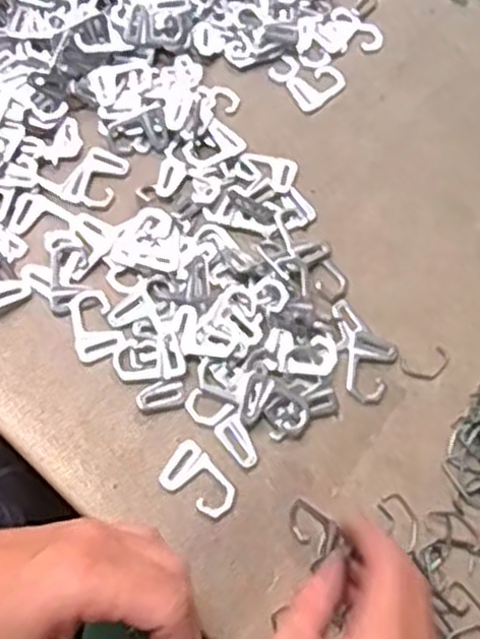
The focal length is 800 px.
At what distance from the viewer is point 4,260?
49.6 cm

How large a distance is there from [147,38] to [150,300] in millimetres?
201

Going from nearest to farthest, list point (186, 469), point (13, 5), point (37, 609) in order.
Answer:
point (37, 609)
point (186, 469)
point (13, 5)

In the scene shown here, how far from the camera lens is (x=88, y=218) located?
0.514 m

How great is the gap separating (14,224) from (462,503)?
1.053ft

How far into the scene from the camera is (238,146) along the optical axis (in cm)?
54.9

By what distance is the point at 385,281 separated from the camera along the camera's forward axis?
0.536 meters

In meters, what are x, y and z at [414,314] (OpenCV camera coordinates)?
(0.112, -0.006, 0.530)

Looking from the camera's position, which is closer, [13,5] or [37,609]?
[37,609]

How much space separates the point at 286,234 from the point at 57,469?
0.680ft

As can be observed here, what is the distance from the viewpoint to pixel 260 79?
22.76 inches

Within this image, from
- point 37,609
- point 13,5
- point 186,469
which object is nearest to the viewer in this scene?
point 37,609

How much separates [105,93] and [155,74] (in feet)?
0.129

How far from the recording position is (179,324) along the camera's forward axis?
0.495 metres

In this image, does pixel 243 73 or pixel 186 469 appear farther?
pixel 243 73

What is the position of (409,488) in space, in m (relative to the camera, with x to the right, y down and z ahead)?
(0.097, 0.094, 0.490)

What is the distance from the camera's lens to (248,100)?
0.571m

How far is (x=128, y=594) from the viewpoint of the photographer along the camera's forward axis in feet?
1.091

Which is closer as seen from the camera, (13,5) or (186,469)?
(186,469)

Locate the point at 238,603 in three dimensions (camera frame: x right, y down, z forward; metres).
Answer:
(-0.002, 0.150, 0.458)

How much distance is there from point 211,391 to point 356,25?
31.6 cm

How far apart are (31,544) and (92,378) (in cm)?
15.3

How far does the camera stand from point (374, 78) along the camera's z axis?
1.942ft
